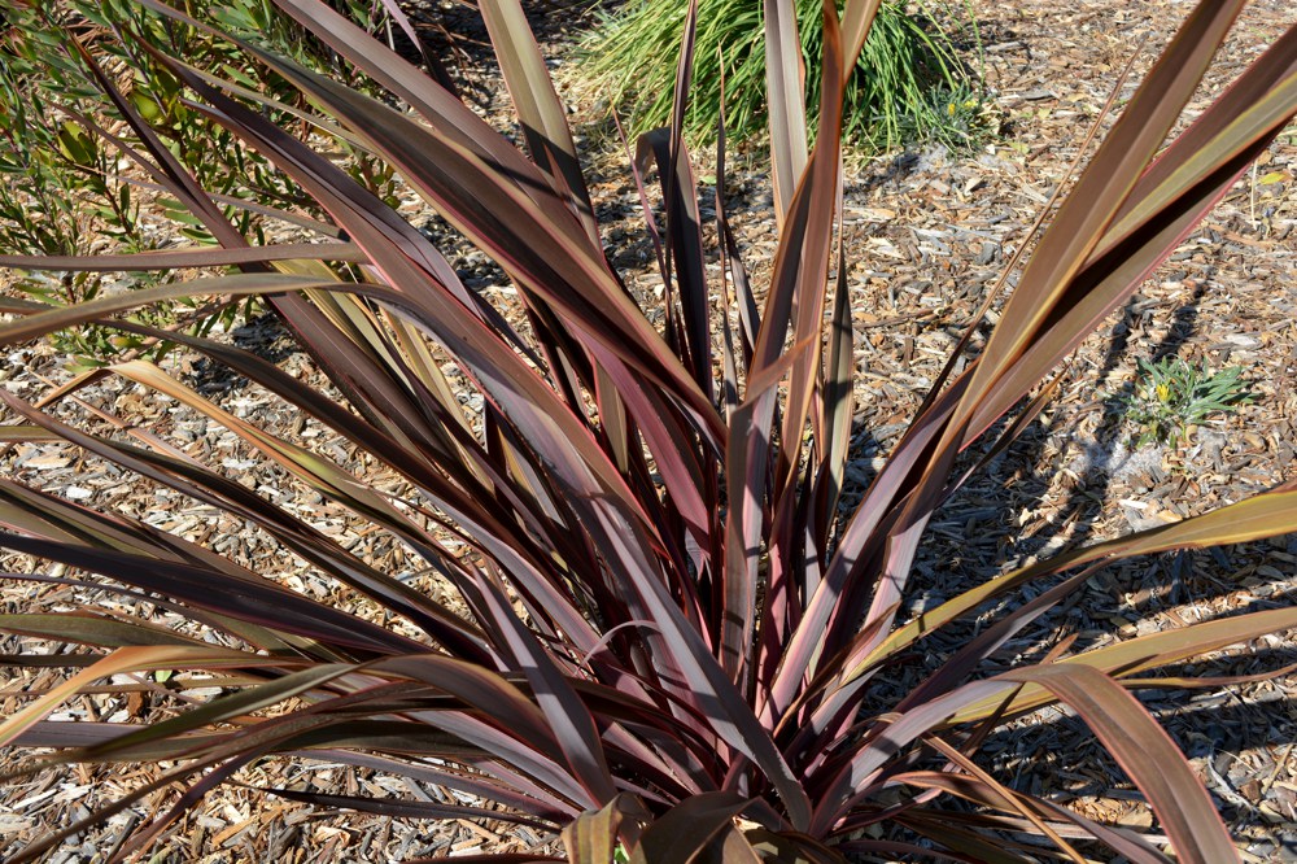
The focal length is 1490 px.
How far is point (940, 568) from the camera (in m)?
2.075
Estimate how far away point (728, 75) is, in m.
2.939
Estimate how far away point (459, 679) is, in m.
1.312
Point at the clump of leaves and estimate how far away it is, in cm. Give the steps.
Position in the image: (1180, 398)
Edges: (1126, 413), (1243, 380)
Span in pixels = √((1243 − 1126)² + (413 − 380)²) = 122 px
Actual span ≈ 18.0 cm
Distance = focal length × actual span / span in pixels = 1490 × 18.0 / 122 = 219.8 cm
